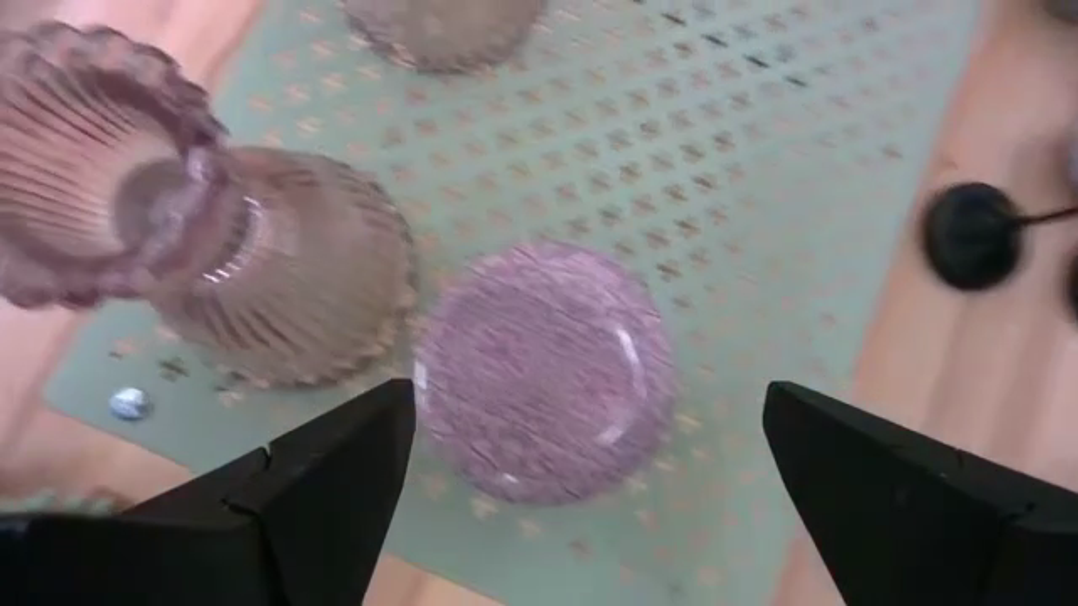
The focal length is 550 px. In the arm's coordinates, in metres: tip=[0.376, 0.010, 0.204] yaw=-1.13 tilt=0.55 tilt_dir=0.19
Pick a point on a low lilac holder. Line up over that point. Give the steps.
Low lilac holder: pixel (543, 371)
Going straight down, the gripper lands at: (580, 404)
Error right in the image ≈ -0.008 m
Error up in the image ≈ 0.007 m
Image right, in the arm's axes = (cos(yaw), sin(yaw)) = (cos(-1.13), sin(-1.13)) = (0.427, -0.904)
Image up, in the arm's axes = (-sin(yaw), cos(yaw)) = (0.904, 0.427)
Move = error right × image right + error up × image up = -0.008 × (0.427, -0.904) + 0.007 × (0.904, 0.427) = (0.003, 0.010) m
Goal = tip + move = (0.376, 0.010) + (0.003, 0.010) = (0.379, 0.020) m
Distance to move = √(0.003² + 0.010²) = 0.010 m
Lined up before the move (within 0.02 m)? 0.010 < 0.02, so yes
